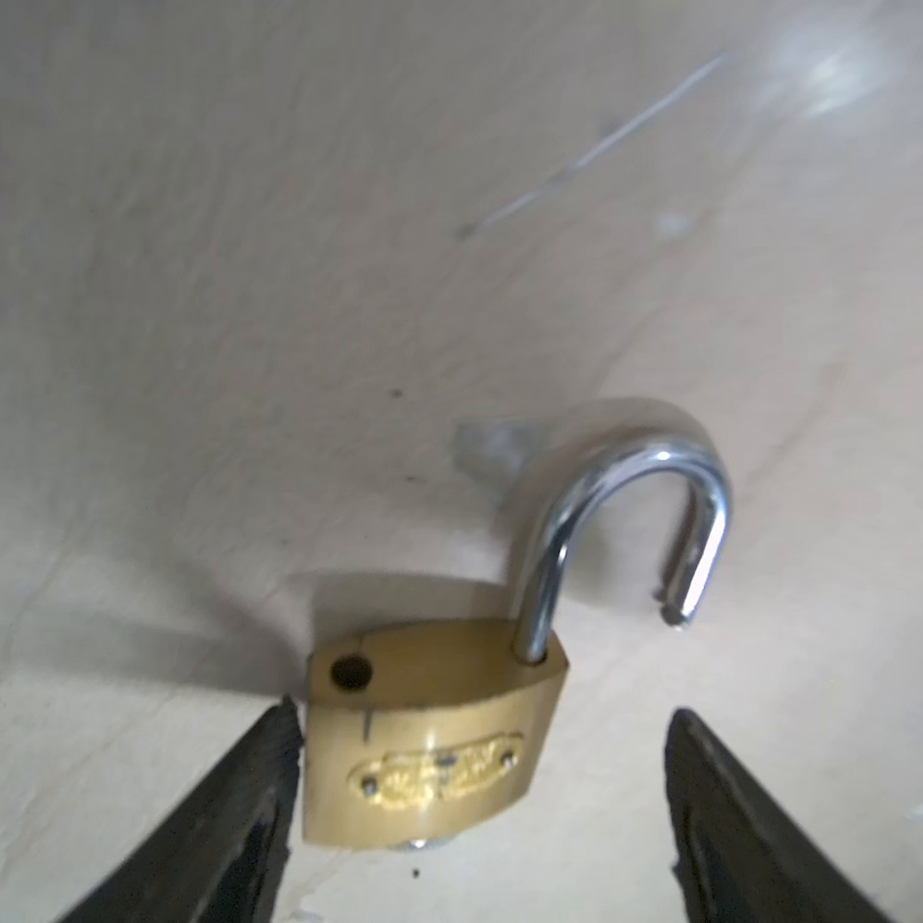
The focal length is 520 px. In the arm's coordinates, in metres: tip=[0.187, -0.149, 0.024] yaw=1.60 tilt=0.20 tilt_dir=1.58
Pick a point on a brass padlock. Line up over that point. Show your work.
Brass padlock: pixel (437, 744)
Where the gripper would land: (478, 745)
Offset right in the image ≈ -0.008 m
Offset up in the image ≈ 0.005 m
Image right, in the arm's axes = (cos(yaw), sin(yaw)) = (cos(1.60), sin(1.60)) = (-0.029, 1.000)
Image up, in the arm's axes = (-sin(yaw), cos(yaw)) = (-1.000, -0.029)
Move = offset right * image right + offset up * image up = -0.008 * (-0.029, 1.000) + 0.005 * (-1.000, -0.029) = (-0.005, -0.008) m
Goal = tip + move = (0.187, -0.149) + (-0.005, -0.008) = (0.182, -0.157) m
Length of the move = sqrt((-0.005)^2 + (-0.008)^2) = 0.009 m
Lined up already (within 0.02 m)? 0.009 < 0.02, so yes
